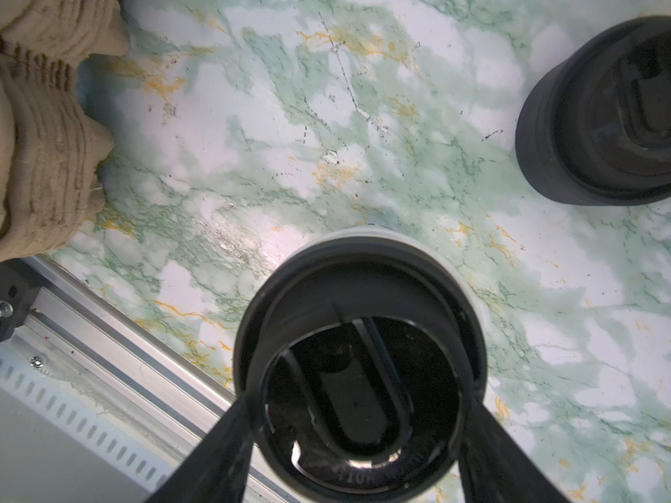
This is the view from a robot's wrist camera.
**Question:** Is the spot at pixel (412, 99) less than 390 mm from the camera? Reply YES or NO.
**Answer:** YES

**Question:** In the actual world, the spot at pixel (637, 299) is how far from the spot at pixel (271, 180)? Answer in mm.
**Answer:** about 280 mm

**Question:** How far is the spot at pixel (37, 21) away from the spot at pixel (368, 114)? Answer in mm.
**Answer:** about 173 mm

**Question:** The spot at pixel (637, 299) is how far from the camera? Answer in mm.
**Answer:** about 194 mm

